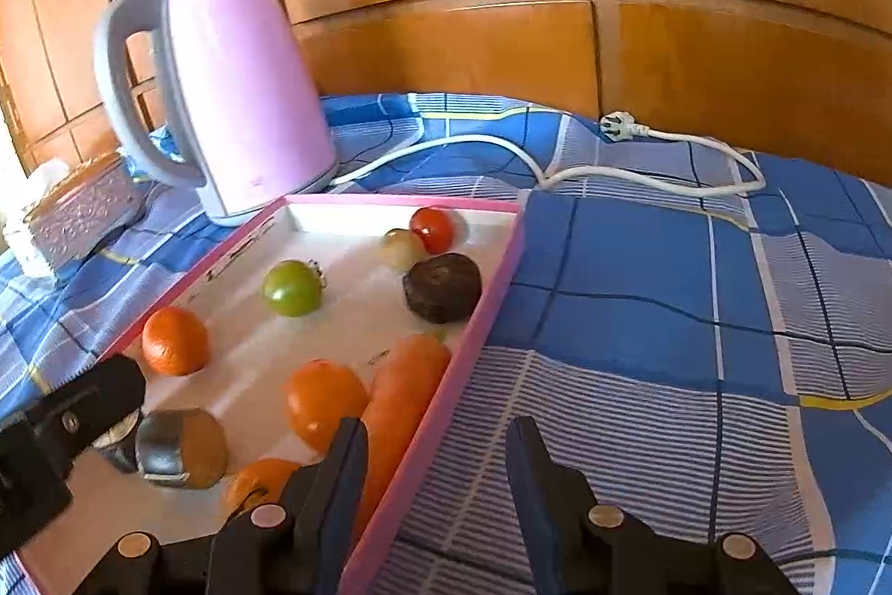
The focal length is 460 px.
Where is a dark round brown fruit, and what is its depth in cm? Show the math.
Pixel: (443, 288)
Endpoints: (435, 257), (451, 321)
Span in the image = √((451 − 435)² + (321 − 257)²) = 66 px
Physical span ≈ 3.5 cm
Distance = focal length × physical span ÷ span in the image = 460 × 3.5 ÷ 66 = 24.4 cm
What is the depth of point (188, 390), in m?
0.218
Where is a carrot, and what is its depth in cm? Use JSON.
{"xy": [406, 382], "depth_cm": 16.5}
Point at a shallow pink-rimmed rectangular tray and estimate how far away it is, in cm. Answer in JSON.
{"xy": [257, 349], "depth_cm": 23.8}
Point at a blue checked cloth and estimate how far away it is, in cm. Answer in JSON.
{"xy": [808, 365], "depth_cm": 17.5}
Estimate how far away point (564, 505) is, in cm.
8.1
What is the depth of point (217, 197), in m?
0.361
